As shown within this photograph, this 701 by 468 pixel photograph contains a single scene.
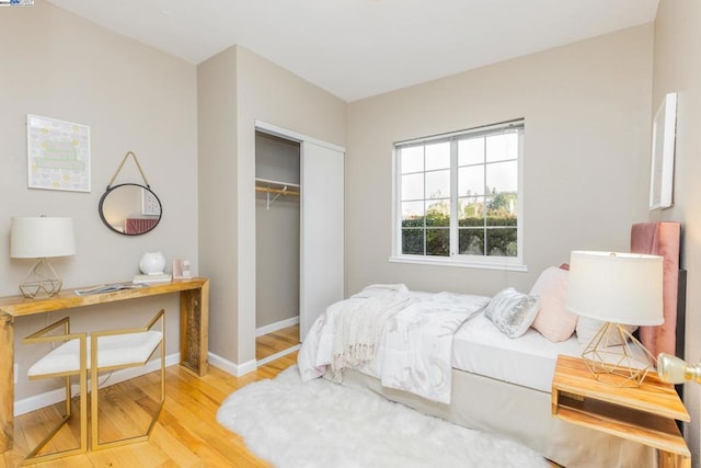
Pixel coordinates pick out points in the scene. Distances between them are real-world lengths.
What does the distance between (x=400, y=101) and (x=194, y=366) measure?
3308 millimetres

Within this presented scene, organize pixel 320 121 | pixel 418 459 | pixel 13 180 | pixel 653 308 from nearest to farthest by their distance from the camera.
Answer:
1. pixel 653 308
2. pixel 418 459
3. pixel 13 180
4. pixel 320 121

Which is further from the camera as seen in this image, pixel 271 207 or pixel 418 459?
pixel 271 207

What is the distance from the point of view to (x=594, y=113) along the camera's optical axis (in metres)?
2.54

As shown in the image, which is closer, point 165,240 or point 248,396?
point 248,396

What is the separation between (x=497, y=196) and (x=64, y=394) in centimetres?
381

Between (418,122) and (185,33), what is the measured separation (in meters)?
2.24

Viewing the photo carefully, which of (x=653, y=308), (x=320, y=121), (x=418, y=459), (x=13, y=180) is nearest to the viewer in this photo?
(x=653, y=308)

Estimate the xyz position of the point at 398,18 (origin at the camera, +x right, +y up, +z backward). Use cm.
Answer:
(35, 159, -236)

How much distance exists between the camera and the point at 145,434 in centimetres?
189

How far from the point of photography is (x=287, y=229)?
3961 mm

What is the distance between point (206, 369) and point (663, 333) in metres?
2.97

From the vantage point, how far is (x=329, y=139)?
3629mm

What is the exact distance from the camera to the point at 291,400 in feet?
7.34

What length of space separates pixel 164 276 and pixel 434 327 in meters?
2.13

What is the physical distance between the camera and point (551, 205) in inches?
107

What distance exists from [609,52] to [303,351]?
336 centimetres

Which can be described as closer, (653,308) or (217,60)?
(653,308)

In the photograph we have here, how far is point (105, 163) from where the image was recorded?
2.48 m

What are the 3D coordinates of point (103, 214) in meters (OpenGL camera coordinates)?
(-1.91, 0.15, -2.46)

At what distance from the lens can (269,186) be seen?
3.63m

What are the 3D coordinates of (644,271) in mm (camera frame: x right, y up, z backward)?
(1080, -137, -1173)

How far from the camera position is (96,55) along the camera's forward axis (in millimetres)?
2434
